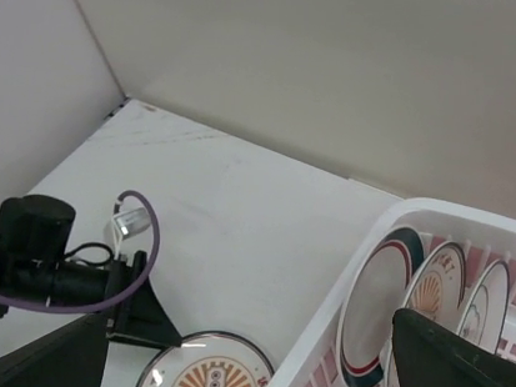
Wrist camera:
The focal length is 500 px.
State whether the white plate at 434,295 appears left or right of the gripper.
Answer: right
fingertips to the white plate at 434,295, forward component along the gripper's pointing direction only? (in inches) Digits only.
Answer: 8.6
